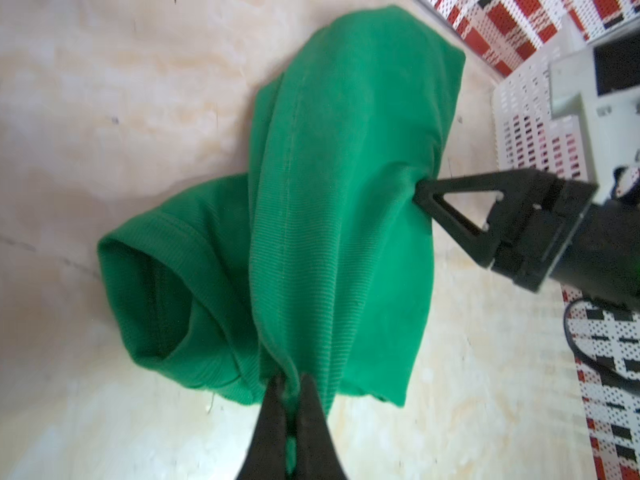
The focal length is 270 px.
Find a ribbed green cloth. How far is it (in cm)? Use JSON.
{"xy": [213, 287], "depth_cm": 13.7}
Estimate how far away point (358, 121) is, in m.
0.177
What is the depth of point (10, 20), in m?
0.130
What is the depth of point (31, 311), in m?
0.119
